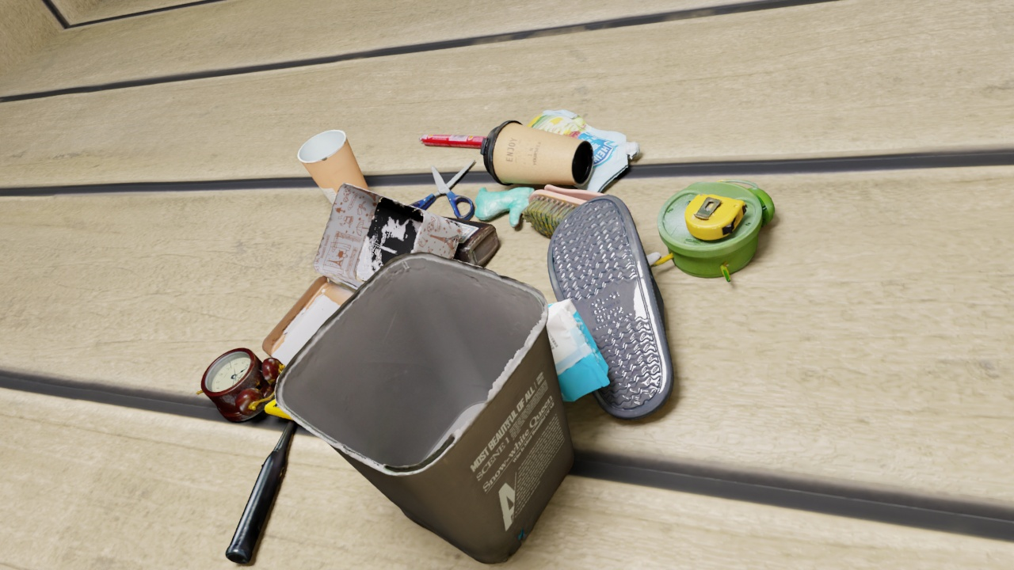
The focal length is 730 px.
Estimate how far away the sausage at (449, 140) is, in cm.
118.5
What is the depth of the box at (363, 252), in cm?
93.9
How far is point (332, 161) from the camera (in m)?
1.075
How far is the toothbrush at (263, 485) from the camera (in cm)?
81.7
